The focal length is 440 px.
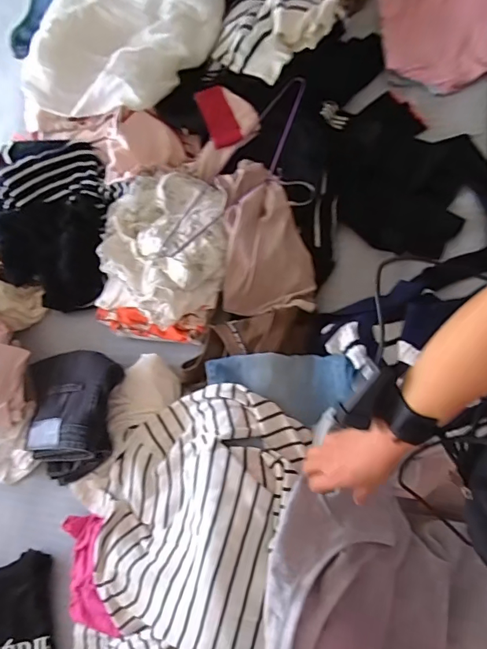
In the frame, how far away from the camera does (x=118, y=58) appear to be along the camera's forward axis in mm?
812

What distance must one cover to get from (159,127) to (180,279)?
11.84 inches

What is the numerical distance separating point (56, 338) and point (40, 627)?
51.6 centimetres

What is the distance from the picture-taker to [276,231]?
72.4 centimetres

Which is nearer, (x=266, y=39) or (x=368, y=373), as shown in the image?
(x=368, y=373)

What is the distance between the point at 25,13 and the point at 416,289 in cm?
112.0

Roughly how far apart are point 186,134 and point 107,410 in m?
0.515

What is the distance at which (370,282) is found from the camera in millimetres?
765

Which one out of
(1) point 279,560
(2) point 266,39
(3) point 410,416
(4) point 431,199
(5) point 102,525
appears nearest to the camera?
(3) point 410,416

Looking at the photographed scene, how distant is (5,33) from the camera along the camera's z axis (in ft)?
3.651

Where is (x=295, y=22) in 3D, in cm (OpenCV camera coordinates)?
(8.5, -50.3, 84.6)

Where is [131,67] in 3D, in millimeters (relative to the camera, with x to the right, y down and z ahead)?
(-193, -421, 801)

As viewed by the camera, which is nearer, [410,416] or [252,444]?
[410,416]

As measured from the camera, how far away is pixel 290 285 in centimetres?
73.0

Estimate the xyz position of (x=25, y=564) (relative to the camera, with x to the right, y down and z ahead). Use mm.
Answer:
(-379, 419, 678)

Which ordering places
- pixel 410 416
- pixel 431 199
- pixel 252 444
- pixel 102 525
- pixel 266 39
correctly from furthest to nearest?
pixel 266 39, pixel 431 199, pixel 102 525, pixel 252 444, pixel 410 416

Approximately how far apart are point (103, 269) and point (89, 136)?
0.286m

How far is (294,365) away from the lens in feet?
2.216

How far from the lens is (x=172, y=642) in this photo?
535mm

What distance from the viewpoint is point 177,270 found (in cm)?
71.3

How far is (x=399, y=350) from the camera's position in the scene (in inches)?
25.21

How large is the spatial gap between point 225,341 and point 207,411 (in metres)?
0.115
